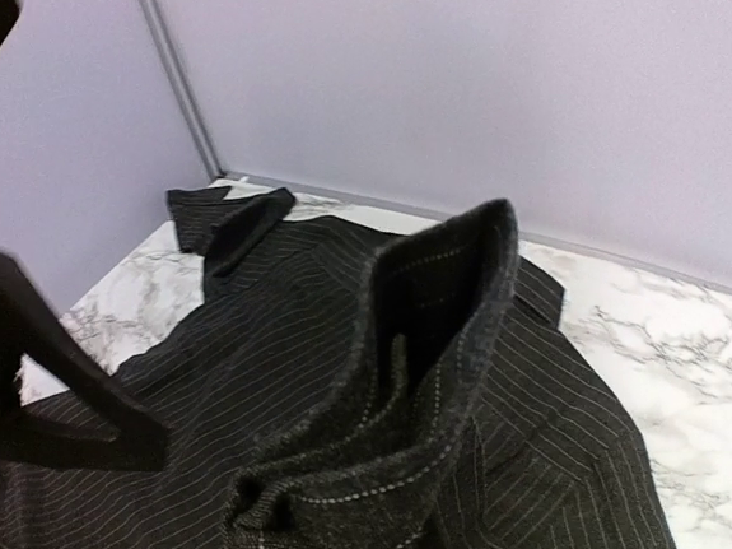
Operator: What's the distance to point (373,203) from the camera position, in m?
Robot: It's roughly 0.605 m from the lens.
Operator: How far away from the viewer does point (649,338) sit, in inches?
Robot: Around 13.9 in.
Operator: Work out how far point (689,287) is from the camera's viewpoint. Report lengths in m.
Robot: The camera is 0.383 m from point (689,287).
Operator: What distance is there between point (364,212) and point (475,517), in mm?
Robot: That's roughly 411 mm.
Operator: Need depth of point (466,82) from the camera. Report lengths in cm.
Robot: That's 42.4 cm.
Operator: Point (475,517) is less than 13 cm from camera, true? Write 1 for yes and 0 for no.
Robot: 0
